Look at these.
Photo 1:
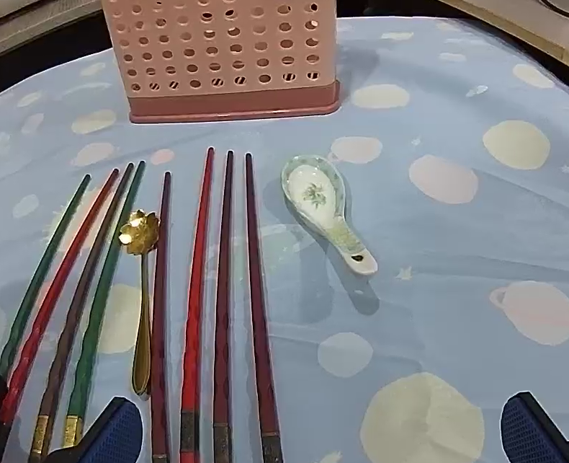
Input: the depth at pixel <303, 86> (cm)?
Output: around 34.3 cm
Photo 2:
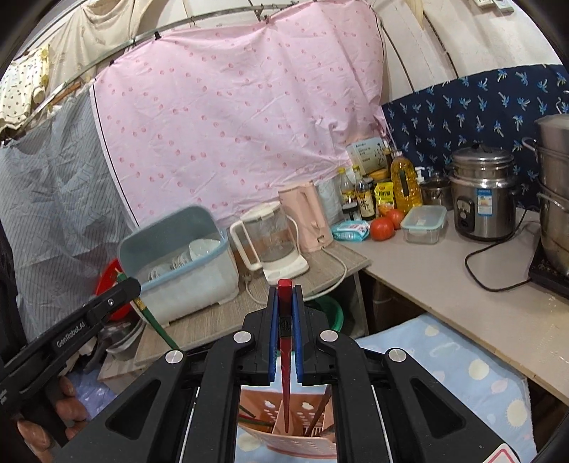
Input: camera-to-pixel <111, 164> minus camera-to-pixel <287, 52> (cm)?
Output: around -12.3 cm
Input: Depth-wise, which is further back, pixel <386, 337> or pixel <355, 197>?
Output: pixel <355, 197>
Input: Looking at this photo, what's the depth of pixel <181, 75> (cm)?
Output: around 62.5 cm
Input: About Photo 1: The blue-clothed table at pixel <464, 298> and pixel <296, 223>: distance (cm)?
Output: around 10.6 cm
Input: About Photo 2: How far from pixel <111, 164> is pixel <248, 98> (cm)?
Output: around 62.0 cm
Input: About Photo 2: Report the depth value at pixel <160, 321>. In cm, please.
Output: around 60.7 cm
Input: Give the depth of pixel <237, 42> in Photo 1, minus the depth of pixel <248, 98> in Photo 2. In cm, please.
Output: -43.7 cm
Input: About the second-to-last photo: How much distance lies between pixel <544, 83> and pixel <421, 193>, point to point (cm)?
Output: around 25.6 cm
